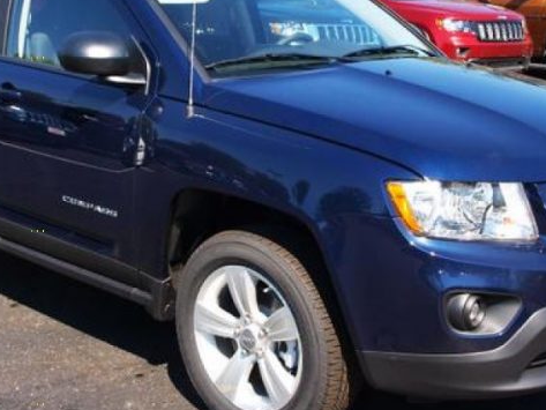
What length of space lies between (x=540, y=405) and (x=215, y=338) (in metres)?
1.33

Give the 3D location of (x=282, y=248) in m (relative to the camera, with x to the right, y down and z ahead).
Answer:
(0.03, 0.15, 3.34)

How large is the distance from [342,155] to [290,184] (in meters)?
0.21

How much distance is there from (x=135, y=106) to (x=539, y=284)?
1667 millimetres

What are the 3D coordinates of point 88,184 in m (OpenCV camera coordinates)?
(-0.75, -0.08, 3.92)

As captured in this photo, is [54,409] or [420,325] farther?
[54,409]

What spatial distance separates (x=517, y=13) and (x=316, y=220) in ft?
39.9

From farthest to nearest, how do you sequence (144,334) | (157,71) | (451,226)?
(144,334) → (157,71) → (451,226)

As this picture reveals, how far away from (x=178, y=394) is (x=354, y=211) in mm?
1331

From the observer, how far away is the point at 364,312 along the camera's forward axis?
309cm

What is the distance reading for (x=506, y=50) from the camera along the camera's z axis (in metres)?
12.9

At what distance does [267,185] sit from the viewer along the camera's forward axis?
3.26 m

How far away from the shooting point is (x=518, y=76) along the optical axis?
434cm

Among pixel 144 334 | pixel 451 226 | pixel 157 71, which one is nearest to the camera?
pixel 451 226

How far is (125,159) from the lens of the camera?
3744mm

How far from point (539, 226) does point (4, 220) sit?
8.21 feet

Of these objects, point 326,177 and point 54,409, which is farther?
point 54,409

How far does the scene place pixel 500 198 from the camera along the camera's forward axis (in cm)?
305

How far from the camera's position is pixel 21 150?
422 cm

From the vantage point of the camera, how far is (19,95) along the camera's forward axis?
166 inches

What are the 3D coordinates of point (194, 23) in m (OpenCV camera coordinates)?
(-0.31, -0.72, 3.83)

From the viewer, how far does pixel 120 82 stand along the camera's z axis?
376cm

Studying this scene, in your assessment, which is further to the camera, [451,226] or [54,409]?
[54,409]
